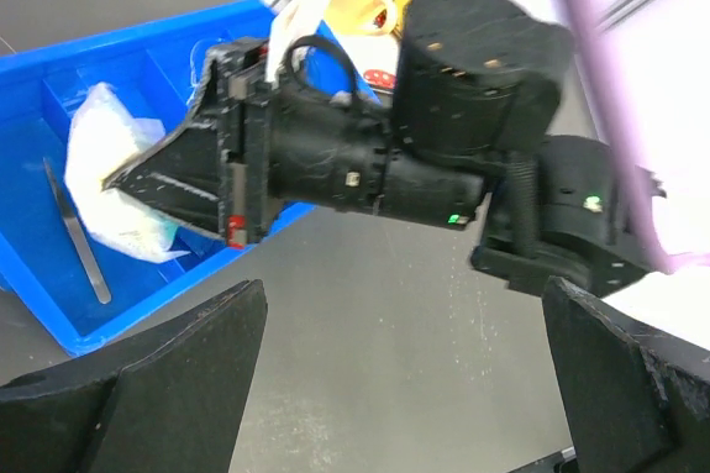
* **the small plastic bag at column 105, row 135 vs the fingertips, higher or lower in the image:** Higher.
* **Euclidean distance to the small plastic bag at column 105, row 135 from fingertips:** 197 millimetres.
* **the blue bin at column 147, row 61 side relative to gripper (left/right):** Left.
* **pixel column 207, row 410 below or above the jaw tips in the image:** Below.
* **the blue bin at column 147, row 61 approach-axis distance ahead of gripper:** 292 millimetres.
